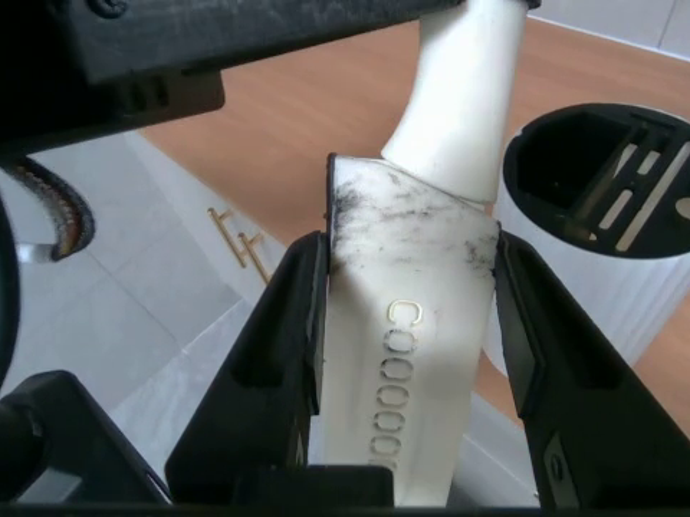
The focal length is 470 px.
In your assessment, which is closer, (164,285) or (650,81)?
(650,81)

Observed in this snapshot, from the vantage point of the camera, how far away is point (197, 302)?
4.406ft

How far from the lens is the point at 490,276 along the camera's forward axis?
12.3 centimetres

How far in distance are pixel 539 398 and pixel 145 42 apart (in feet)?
0.325

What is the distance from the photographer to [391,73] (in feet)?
2.591

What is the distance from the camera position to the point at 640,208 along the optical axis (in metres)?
0.274

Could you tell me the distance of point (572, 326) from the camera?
3.65 inches

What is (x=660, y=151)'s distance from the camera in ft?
1.008

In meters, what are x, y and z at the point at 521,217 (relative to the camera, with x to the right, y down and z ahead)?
(0.112, -0.026, 0.290)

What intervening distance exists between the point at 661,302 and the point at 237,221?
542 mm

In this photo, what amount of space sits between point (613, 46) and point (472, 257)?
791mm

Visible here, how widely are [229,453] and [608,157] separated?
33.2 centimetres

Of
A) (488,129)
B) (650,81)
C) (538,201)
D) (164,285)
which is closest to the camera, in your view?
(488,129)

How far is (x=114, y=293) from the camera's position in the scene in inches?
45.43

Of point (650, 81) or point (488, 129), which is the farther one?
point (650, 81)

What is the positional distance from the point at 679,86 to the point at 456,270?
0.720 meters

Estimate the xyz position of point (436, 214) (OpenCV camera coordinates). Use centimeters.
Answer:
(2.4, -1.1, 12.0)

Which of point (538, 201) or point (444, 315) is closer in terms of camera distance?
point (444, 315)

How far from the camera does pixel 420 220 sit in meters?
0.120

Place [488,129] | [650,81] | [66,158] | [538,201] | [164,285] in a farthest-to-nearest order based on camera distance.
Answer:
[164,285]
[66,158]
[650,81]
[538,201]
[488,129]

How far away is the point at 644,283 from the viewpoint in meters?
0.267

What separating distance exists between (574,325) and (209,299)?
4.427ft

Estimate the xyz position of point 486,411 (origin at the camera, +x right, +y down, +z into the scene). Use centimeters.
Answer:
(15.0, 16.2, 48.6)
